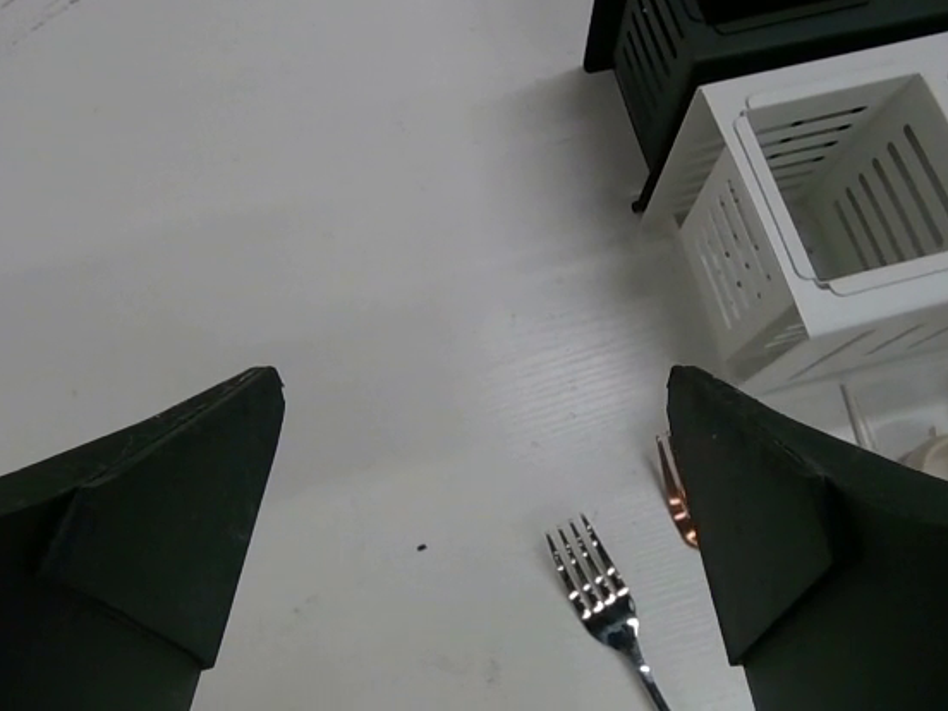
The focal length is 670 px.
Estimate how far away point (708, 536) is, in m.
0.121
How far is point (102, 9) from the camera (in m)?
0.436
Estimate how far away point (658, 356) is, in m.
0.356
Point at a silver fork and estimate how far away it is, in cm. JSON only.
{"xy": [600, 595], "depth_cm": 31.5}
